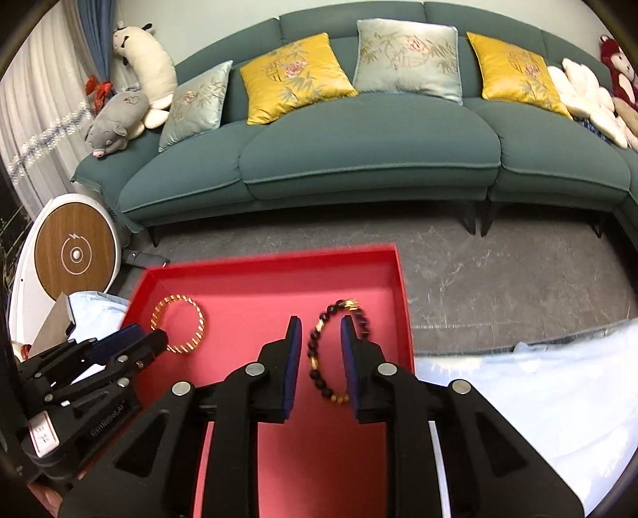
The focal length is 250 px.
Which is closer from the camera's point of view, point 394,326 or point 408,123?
point 394,326

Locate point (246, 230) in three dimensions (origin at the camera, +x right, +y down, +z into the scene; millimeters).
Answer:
(-303, -115, 985)

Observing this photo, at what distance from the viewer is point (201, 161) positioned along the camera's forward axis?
678mm

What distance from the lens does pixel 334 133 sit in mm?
561

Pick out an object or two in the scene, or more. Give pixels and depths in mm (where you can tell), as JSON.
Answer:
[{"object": "tray", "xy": [399, 295], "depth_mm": 160}, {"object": "bead bracelet", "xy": [335, 351]}, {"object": "bangle", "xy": [178, 324]}]

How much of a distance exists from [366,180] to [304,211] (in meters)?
0.449

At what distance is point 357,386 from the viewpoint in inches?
2.79

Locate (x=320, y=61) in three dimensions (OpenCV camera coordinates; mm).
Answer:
(6, -765, 723)

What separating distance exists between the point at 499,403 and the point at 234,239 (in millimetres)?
987

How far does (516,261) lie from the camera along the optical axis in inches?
23.49

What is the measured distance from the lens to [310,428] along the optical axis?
13.5cm

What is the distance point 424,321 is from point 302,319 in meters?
0.479

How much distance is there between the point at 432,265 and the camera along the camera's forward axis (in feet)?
2.208

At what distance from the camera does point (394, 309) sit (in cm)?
18.1

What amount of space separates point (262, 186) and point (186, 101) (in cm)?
73.0

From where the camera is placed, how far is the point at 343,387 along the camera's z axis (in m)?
0.152

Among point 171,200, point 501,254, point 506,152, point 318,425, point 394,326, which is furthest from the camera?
point 171,200

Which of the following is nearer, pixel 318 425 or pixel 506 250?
pixel 318 425
